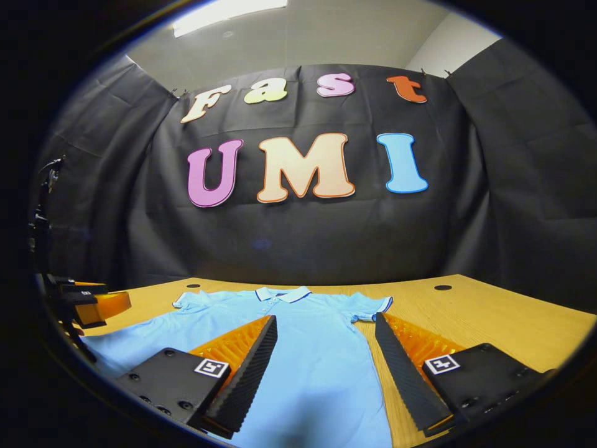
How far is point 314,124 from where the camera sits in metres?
0.72

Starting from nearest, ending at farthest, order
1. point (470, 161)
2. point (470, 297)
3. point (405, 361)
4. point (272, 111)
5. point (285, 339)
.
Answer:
point (405, 361)
point (285, 339)
point (470, 297)
point (470, 161)
point (272, 111)

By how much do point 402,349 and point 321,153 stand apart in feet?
2.37

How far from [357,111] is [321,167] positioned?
1.121 ft

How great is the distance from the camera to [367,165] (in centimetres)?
66.0

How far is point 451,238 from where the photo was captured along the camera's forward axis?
22.46 inches

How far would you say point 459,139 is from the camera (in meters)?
0.55

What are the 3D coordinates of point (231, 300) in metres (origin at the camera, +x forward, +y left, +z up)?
(0.486, 0.190, -0.232)

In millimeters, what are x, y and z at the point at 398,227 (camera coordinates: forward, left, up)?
(616, -335, -12)

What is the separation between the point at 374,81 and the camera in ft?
2.21

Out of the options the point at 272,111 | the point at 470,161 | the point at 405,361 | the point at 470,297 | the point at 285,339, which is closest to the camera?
the point at 405,361

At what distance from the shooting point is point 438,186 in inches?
23.06

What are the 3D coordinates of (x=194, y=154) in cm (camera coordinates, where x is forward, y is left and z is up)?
(76.9, 48.1, 35.6)

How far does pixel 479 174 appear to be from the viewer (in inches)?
20.49

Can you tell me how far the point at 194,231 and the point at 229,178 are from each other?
28.5cm

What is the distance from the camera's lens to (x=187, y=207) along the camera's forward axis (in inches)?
30.05

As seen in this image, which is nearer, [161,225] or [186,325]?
[186,325]

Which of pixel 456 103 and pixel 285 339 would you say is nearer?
pixel 285 339

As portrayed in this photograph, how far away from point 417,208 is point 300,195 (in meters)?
0.41

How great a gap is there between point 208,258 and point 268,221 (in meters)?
0.32

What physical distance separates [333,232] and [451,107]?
88.5 cm

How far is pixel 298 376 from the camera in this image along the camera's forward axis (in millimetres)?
185

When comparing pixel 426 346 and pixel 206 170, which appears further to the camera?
pixel 206 170
